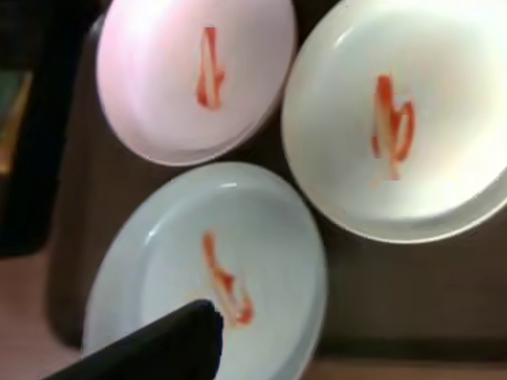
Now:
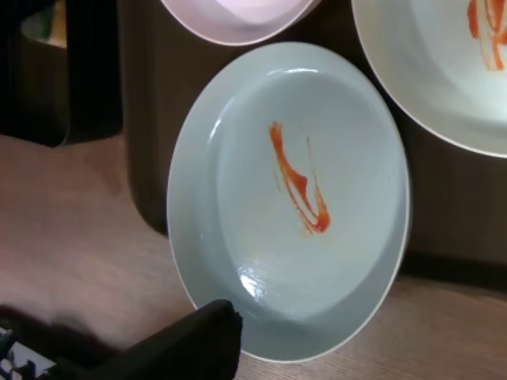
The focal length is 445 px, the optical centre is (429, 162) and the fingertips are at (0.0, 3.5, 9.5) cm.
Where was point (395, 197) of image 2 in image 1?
[312, 289]
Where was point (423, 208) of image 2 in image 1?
[337, 298]
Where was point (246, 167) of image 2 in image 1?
[176, 268]
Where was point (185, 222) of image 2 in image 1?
[107, 317]
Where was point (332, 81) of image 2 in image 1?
[264, 194]
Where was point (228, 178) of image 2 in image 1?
[157, 279]
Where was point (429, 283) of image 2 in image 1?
[340, 361]
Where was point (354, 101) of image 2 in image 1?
[282, 210]
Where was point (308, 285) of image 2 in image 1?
[231, 375]
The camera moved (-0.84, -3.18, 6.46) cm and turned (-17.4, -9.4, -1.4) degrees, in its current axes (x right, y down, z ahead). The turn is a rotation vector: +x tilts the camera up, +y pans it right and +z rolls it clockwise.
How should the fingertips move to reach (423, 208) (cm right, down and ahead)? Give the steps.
Match in image 1: (337, 298)
Lens distortion: small
Without the rotation = (337, 298) rotated by (17.4, 9.4, 1.4) degrees = (413, 156)
Shift in y = 156 - 208 = -52 px
Pixels from centre = 156 - 162 = -6 px
Depth = (focal length × move down - pixels from centre × move ahead) / shift = (445 × (-3.18) - (-6) × 6.46) / (-52) = (-1415.1 - (-38.76)) / (-52) = -1376.34 / (-52) = 26.5 cm
Right of the camera = (x - centre x) × depth / focal length = (423 - 429) × 26.5 / 445 = -0.4 cm
Down from the camera = (y - centre y) × depth / focal length = (208 - 162) × 26.5 / 445 = 2.7 cm
From the fingertips = (right, down, depth) - fingertips = (-0.4, 2.7, 26.5) - (0.0, 3.5, 9.5) = (-0.4, -0.8, 17.0) cm
Would the fingertips close on that exact spot? no
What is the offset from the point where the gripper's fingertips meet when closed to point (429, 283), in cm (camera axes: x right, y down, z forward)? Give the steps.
Match in image 1: (340, 361)
Lens distortion: small
Without the rotation = (340, 361) rotated by (17.4, 9.4, 1.4) degrees = (416, 211)
Shift in y = 211 - 283 = -72 px
Pixels from centre = 211 - 162 = 49 px
Depth = (focal length × move down - pixels from centre × move ahead) / shift = (445 × (-3.18) - 49 × 6.46) / (-72) = (-1415.1 - 316.54) / (-72) = -1731.64 / (-72) = 24.1 cm
Right of the camera = (x - centre x) × depth / focal length = (429 - 429) × 24.1 / 445 = 0.0 cm
Down from the camera = (y - centre y) × depth / focal length = (283 - 162) × 24.1 / 445 = 6.6 cm
From the fingertips = (right, down, depth) - fingertips = (0.0, 6.6, 24.1) - (0.0, 3.5, 9.5) = (0.0, 3.1, 14.6) cm
Would the fingertips close on that exact spot? no
